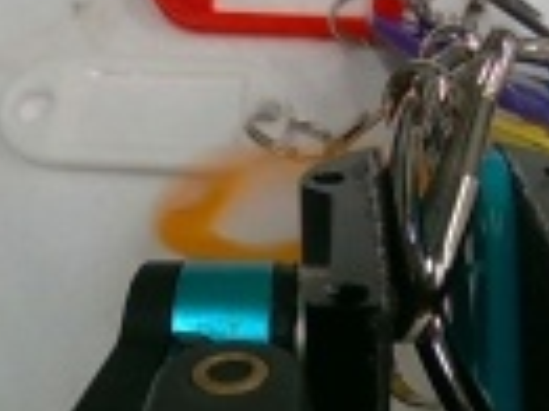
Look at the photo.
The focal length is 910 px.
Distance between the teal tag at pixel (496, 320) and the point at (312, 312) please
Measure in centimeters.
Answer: 2.5 centimeters
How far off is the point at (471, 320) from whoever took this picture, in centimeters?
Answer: 9.8 centimeters
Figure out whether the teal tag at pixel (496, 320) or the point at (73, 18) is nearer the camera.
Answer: the teal tag at pixel (496, 320)
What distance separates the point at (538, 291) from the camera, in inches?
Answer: 3.3 inches
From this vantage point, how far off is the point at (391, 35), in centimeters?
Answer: 15.6 centimeters
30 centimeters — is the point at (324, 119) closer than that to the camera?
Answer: yes
